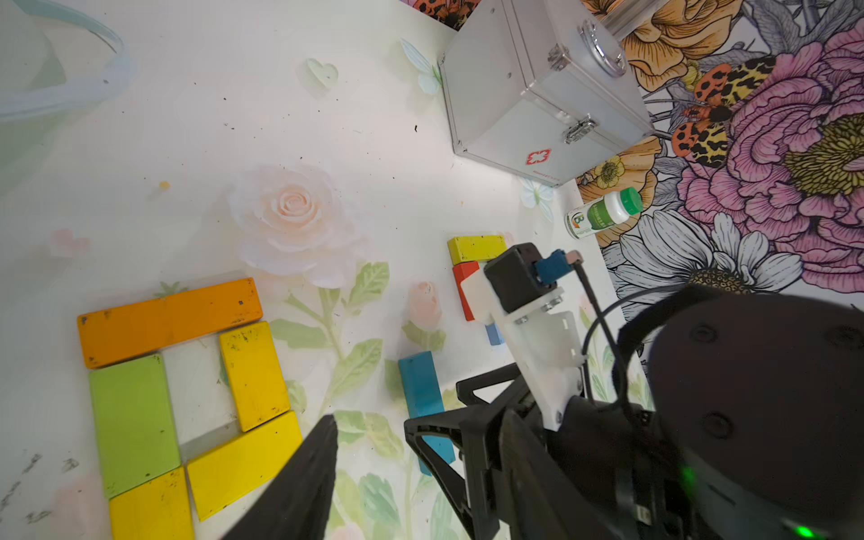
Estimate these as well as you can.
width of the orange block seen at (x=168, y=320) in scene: 0.028 meters.
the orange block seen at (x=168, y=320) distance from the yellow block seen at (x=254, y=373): 0.059 meters.
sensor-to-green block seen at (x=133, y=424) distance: 0.163 meters.
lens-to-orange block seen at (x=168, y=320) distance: 0.185 meters.
